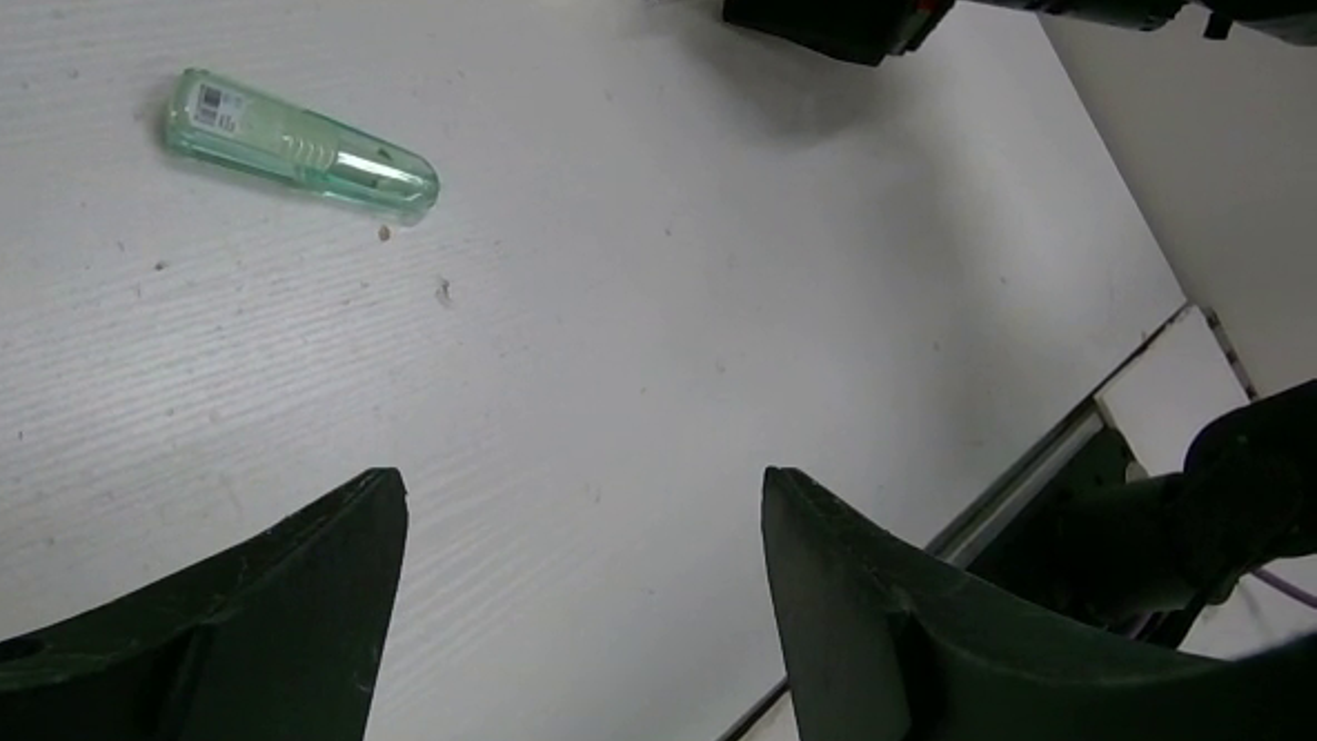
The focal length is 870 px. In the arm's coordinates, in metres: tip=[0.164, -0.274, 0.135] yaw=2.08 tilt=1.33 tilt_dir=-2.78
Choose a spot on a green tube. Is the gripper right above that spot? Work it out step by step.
Green tube: at (221, 121)
Spot straight below the gripper: (353, 597)
Gap right in the image ~ -0.061 m
Gap up in the image ~ 0.131 m
Image right, in the arm's axes = (cos(yaw), sin(yaw)) = (cos(2.08), sin(2.08)) = (-0.487, 0.873)
Image up, in the arm's axes = (-sin(yaw), cos(yaw)) = (-0.873, -0.487)
Move = gap right * image right + gap up * image up = -0.061 * (-0.487, 0.873) + 0.131 * (-0.873, -0.487) = (-0.085, -0.117) m
Target = tip + move = (0.164, -0.274) + (-0.085, -0.117) = (0.079, -0.391) m
Distance to move = sqrt((-0.085)**2 + (-0.117)**2) = 0.145 m
Lined up (within 0.02 m)? 0.145 >= 0.02, so no
